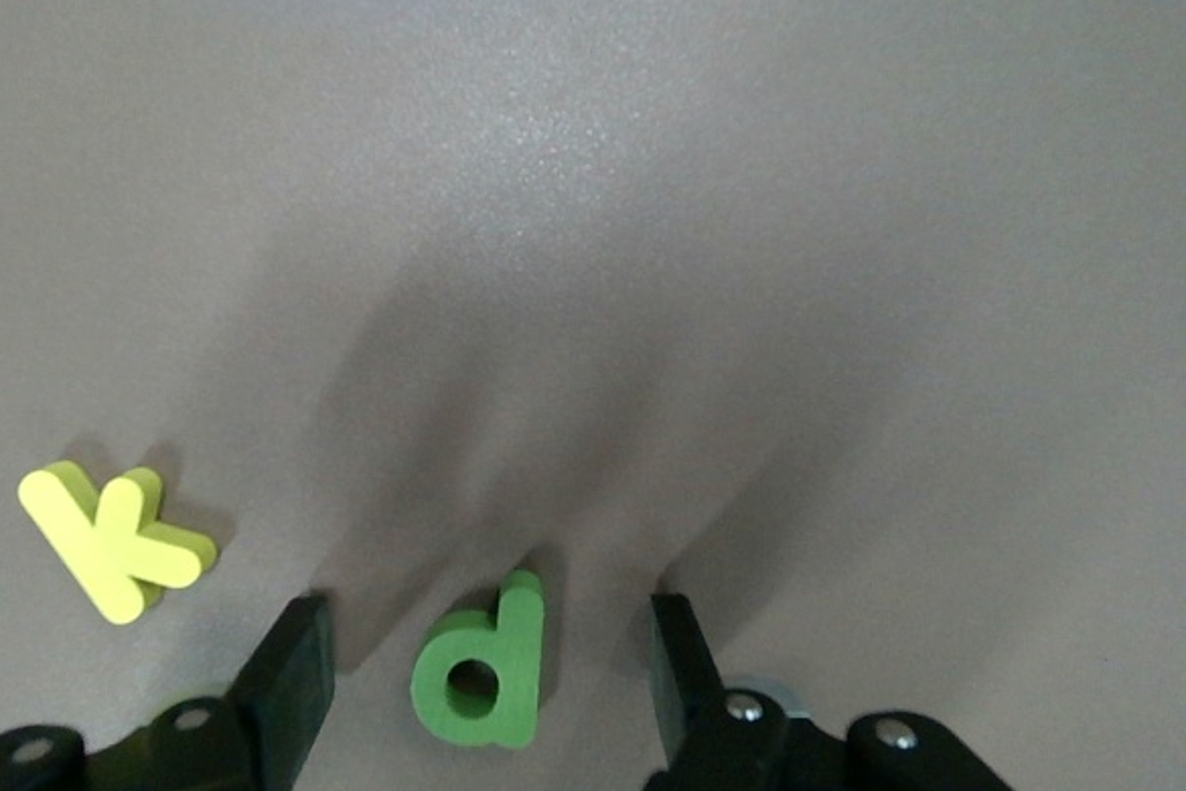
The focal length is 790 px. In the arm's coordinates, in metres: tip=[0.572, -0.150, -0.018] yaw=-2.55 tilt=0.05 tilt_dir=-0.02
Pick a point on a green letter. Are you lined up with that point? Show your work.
Green letter: at (481, 672)
Where the gripper would land: (489, 625)
Offset right in the image ≈ -0.001 m
Offset up in the image ≈ -0.004 m
Image right, in the arm's axes = (cos(yaw), sin(yaw)) = (cos(-2.55), sin(-2.55)) = (-0.830, -0.558)
Image up, in the arm's axes = (-sin(yaw), cos(yaw)) = (0.558, -0.830)
Move = offset right × image right + offset up × image up = -0.001 × (-0.830, -0.558) + (-0.004) × (0.558, -0.830) = (-0.001, 0.004) m
New position = tip + move = (0.572, -0.150) + (-0.001, 0.004) = (0.571, -0.146) m
Distance to move = √((-0.001)² + 0.004²) = 0.004 m
Lined up (within 0.02 m)? 0.004 < 0.02, so yes
